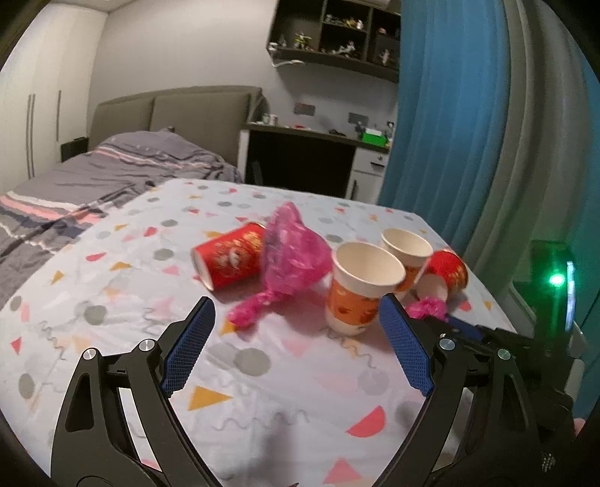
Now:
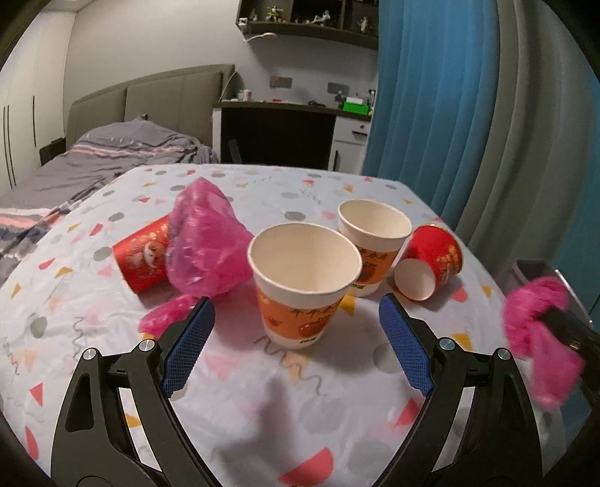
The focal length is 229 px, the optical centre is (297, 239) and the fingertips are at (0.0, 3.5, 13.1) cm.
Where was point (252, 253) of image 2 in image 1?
[337, 260]
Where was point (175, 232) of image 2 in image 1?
[271, 241]
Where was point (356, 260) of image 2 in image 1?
[400, 268]
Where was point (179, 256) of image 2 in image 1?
[283, 258]
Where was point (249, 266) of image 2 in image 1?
[335, 269]
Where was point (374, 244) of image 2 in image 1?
[407, 260]
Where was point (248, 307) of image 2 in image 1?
[309, 305]
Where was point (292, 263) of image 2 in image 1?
[354, 270]
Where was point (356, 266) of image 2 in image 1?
[401, 272]
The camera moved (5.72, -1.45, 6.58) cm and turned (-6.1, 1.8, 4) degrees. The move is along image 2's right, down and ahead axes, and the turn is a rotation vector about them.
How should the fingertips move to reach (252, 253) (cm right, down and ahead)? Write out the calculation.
Same point in image 1: (337, 260)
Lens distortion: small
With the camera's turn undone = (337, 260) rotated by (6.1, -1.8, -4) degrees = (330, 233)
Disparity in x = 330 − 252 = 78 px
Pixels from centre = 330 − 297 = 33 px
Depth = (focal length × move right − pixels from centre × move ahead) / disparity = (229 × 5.72 − 33 × 6.58) / 78 = (1309.88 − 217.14) / 78 = 1092.74 / 78 = 14.0 cm
Right of the camera = (x − centre x) × depth / focal length = (252 − 297) × 14.0 / 229 = -2.8 cm
Down from the camera = (y − centre y) × depth / focal length = (253 − 239) × 14.0 / 229 = 0.9 cm
Offset = (right, down, depth) − fingertips = (-2.8, 0.9, 14.0) − (0.0, 3.5, 13.1) = (-2.8, -2.6, 0.9) cm
If I closed now, would that point be between the fingertips? no
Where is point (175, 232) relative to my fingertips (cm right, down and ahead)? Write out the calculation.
Same point in image 1: (271, 241)
Lens distortion: too large to triangulate
Depth by eye ≈ 14.9 cm
Right of the camera ≈ -8.8 cm
Down from the camera ≈ -0.5 cm
Offset = (right, down, depth) − fingertips = (-8.8, -0.5, 14.9) − (0.0, 3.5, 13.1) = (-8.8, -4.0, 1.8) cm
If I closed now, would that point be between the fingertips? no
